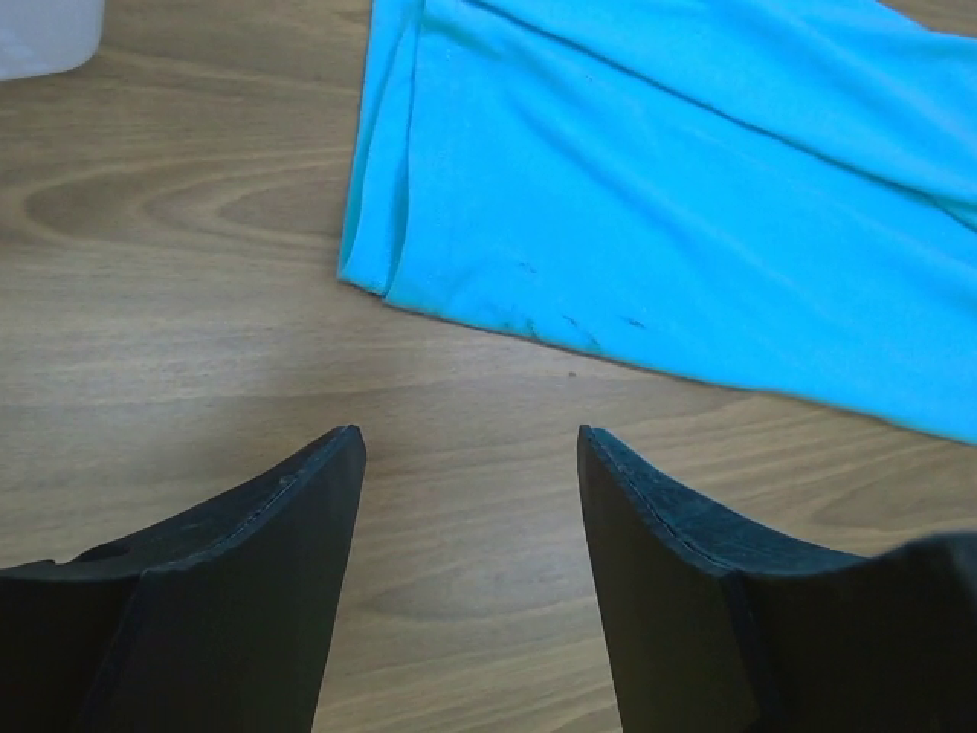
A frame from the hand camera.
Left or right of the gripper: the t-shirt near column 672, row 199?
That's right.

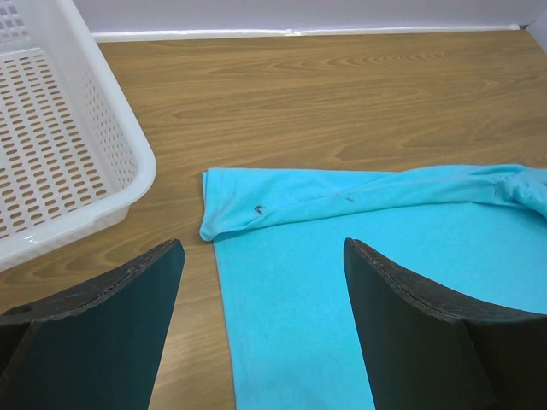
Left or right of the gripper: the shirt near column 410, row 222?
That's right.

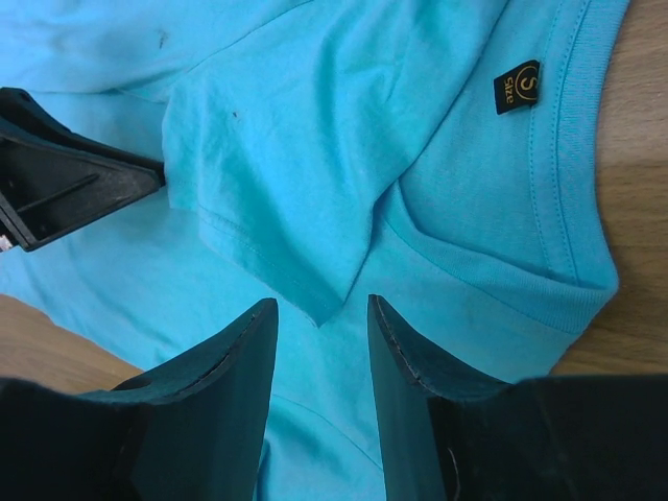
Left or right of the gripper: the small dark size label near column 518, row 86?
That's right.

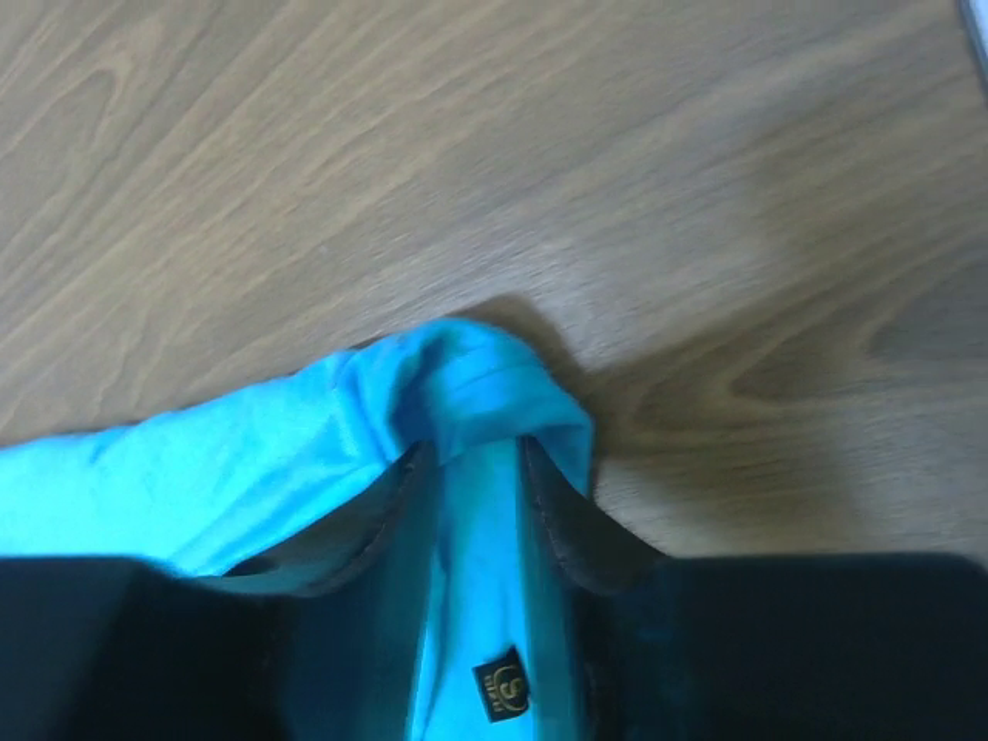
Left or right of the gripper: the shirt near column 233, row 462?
That's left.

